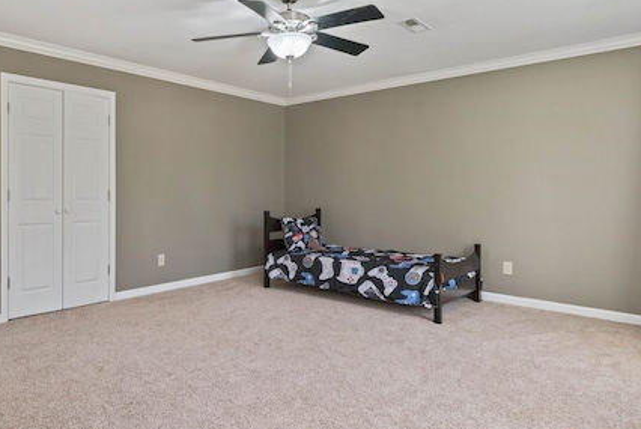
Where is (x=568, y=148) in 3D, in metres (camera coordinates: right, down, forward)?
(2.26, -0.63, 4.63)

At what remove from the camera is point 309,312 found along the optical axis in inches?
172

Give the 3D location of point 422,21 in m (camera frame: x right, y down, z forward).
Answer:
(0.76, -1.49, 3.63)

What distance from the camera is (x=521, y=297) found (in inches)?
193

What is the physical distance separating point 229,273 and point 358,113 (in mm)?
2604

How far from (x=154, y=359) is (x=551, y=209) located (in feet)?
12.6

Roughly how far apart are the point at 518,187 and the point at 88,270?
4.34 metres

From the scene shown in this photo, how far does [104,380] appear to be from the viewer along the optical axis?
268cm

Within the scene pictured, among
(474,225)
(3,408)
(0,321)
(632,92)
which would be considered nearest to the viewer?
(3,408)

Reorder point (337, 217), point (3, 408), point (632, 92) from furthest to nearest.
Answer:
point (337, 217)
point (632, 92)
point (3, 408)

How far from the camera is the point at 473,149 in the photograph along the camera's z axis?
16.8 feet

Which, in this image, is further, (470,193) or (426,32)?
(470,193)

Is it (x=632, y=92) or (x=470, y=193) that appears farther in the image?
(x=470, y=193)

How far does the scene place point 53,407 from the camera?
2.32 meters

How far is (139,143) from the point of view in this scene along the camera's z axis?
4.71 metres

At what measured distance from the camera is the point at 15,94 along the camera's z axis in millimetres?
3678

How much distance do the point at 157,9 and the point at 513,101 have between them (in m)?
3.54

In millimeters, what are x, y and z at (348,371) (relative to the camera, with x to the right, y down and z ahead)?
(158, 993, 3035)

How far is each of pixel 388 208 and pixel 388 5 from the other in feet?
9.24

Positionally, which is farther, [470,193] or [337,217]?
[337,217]

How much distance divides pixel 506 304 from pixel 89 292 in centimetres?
413

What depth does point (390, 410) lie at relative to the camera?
2.55 m

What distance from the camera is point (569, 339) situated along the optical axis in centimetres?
388
